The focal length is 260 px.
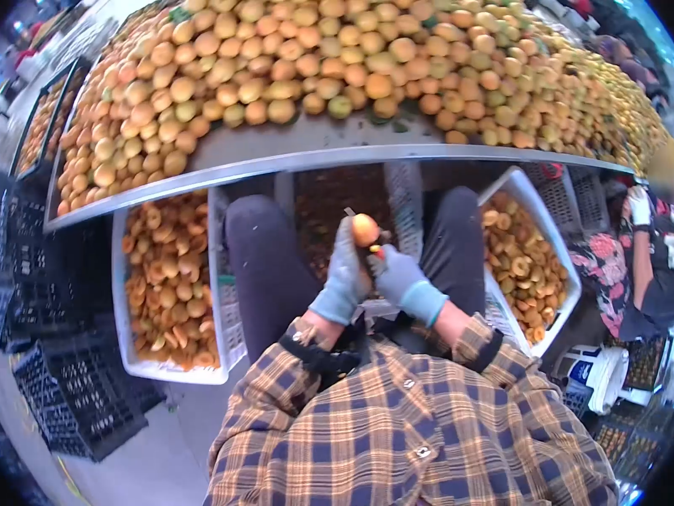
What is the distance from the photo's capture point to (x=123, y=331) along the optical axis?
52.6 cm

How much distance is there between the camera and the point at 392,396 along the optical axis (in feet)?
0.865

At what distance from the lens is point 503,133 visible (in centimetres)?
43.5

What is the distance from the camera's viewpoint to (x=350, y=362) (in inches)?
14.52

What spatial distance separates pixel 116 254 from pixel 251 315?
1.762 ft

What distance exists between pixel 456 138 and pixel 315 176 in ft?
1.704

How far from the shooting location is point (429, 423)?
0.209 metres

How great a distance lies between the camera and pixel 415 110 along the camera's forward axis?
497mm

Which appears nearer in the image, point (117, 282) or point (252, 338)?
point (252, 338)

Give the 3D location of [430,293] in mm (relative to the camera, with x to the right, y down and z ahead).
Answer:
(139, 61, 368)

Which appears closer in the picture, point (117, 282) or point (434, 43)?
point (434, 43)

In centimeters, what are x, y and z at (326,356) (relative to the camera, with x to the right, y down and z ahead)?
(-1.5, 15.0, 35.3)

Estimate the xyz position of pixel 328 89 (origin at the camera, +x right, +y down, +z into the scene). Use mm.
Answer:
(-14, -321, 438)

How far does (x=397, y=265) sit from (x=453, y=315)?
117 millimetres

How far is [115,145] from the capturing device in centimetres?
36.9

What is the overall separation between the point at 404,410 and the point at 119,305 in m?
0.750

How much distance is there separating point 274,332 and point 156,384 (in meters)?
0.770

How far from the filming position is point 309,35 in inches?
15.09

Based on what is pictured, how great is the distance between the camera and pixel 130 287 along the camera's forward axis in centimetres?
55.2

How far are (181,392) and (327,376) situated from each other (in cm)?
79.9
